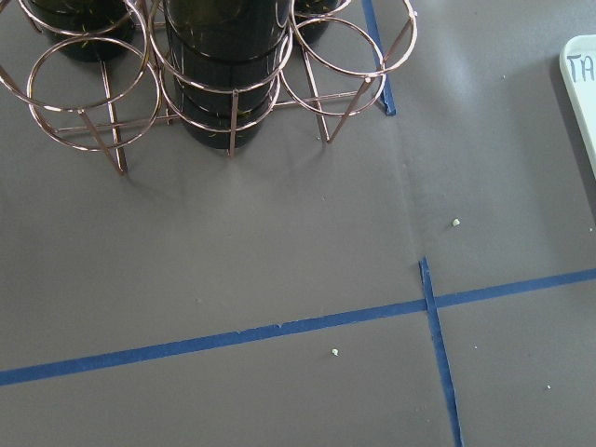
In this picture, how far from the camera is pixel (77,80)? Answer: Approx. 357 millimetres
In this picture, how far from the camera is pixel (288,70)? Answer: Approx. 398 millimetres
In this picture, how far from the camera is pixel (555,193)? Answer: Approx. 428 millimetres
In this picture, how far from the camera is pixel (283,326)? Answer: Approx. 351 millimetres
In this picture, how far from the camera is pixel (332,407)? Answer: Approx. 345 millimetres
